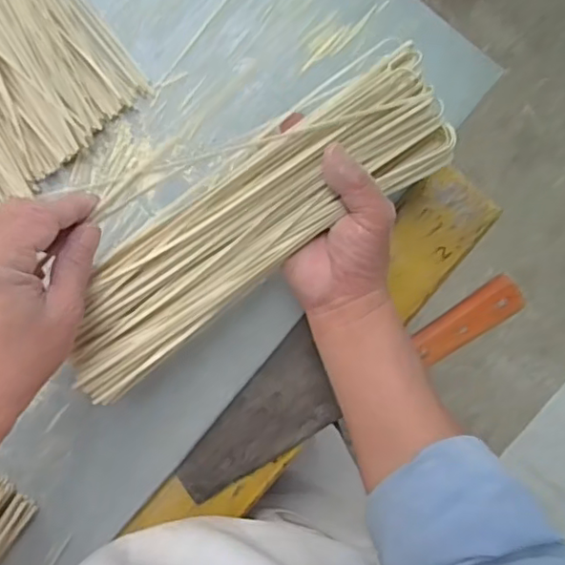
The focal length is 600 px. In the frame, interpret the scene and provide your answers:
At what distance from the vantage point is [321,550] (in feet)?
1.105

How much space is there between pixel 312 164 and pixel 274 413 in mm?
216

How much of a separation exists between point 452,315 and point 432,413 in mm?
128

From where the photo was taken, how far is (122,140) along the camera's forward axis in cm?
45.7

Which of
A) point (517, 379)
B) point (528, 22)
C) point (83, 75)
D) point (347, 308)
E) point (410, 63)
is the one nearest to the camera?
point (410, 63)

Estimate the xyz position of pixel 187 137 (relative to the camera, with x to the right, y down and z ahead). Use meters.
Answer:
(-0.073, -0.112, 0.462)

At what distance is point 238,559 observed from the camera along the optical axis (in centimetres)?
29.4

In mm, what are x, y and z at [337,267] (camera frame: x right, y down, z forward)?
(35, -9, 384)

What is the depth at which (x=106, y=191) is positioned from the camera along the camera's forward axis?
46.1 centimetres

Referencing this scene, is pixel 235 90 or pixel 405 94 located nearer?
pixel 405 94

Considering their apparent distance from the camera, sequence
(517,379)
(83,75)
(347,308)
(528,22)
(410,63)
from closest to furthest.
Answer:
(410,63), (347,308), (83,75), (528,22), (517,379)

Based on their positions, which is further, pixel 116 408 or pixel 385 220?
pixel 116 408

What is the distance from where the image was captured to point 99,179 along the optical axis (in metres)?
0.459

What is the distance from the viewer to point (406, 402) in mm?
375

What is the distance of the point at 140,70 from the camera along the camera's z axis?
455 millimetres

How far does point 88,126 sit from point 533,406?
1230mm

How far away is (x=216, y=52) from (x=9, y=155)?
174mm

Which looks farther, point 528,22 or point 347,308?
point 528,22

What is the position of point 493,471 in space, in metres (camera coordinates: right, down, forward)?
(0.124, 0.111, 0.350)

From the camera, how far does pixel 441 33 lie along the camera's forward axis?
1.461 feet

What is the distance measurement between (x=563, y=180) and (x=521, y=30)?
0.330 metres

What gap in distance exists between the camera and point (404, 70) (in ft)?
1.147

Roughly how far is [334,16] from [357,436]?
1.010 feet
